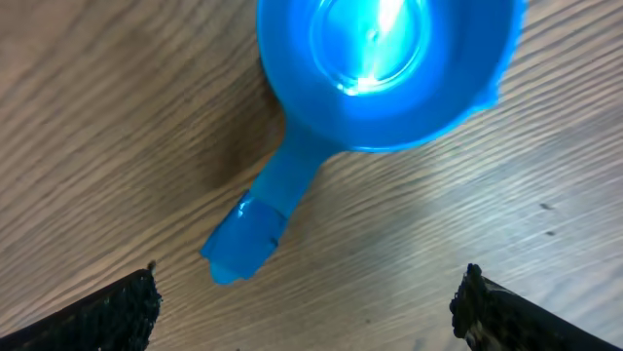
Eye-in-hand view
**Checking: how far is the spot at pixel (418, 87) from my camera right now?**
14.9 centimetres.

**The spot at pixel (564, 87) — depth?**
15.1 centimetres.

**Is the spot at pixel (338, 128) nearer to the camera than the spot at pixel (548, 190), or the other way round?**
The spot at pixel (338, 128).

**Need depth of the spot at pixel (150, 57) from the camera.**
15.9 centimetres.

